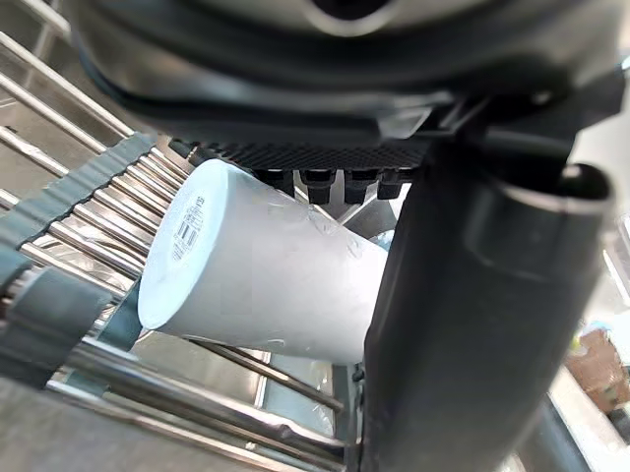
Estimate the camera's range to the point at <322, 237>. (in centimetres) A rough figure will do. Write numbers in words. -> twelve centimetres
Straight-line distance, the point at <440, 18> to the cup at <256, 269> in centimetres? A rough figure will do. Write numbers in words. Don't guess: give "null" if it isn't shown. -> nine centimetres
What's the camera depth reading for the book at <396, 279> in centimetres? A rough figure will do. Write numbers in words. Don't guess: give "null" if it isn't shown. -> null
